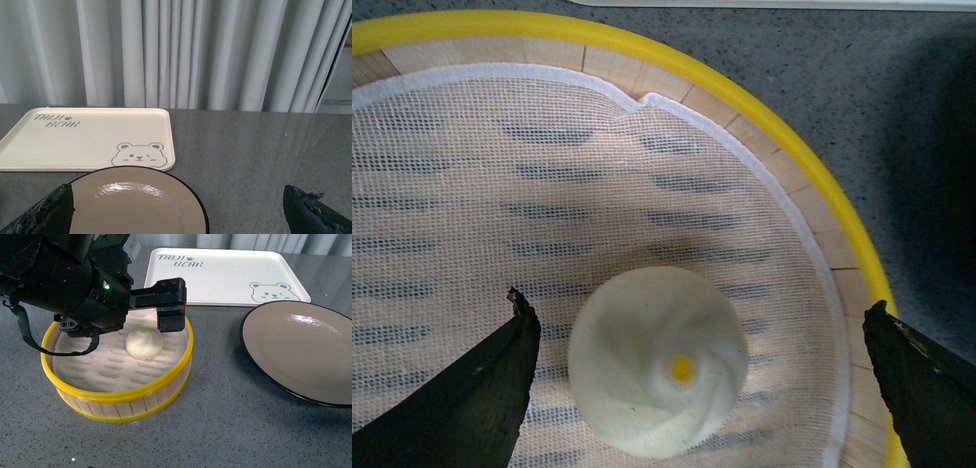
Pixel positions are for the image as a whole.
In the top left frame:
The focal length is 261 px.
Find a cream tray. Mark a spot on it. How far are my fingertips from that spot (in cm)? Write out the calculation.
Where the fingertips would meet: pixel (171, 192), depth ~ 10.0 cm
Cream tray: pixel (82, 137), depth ~ 60.1 cm
Ahead = object depth - fingertip depth = 60.1 - 10.0 = 50.1 cm
Right of the fingertips ~ -16.6 cm
Down from the fingertips ~ -1.4 cm
Straight-line distance = sqrt(ahead**2 + right**2 + down**2) = sqrt(50.1**2 + (-16.6)**2 + (-1.4)**2) = 52.8 cm
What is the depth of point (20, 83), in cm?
75.6
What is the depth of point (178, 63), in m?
0.674
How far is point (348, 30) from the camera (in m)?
0.600
